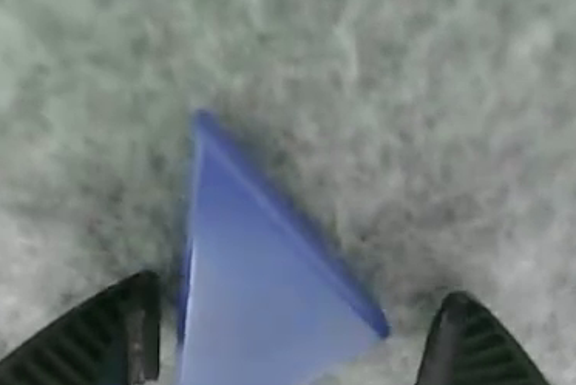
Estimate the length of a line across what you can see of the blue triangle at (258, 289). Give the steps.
Physical size ≈ 3.2 cm
Opposite edges: (179, 284), (372, 298)
Size in pixels = √((372 - 179)² + (298 - 284)²) = 194 px
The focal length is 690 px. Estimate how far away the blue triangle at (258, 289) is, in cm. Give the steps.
Distance = focal length · physical size / size in pixels = 690 · 3.2 / 194 = 11.4 cm
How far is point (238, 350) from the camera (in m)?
0.12
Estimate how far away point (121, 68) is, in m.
0.10
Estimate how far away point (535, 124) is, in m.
0.10
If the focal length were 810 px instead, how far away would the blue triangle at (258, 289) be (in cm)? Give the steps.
Distance = focal length · physical size / size in pixels = 810 · 3.2 / 194 = 13.4 cm
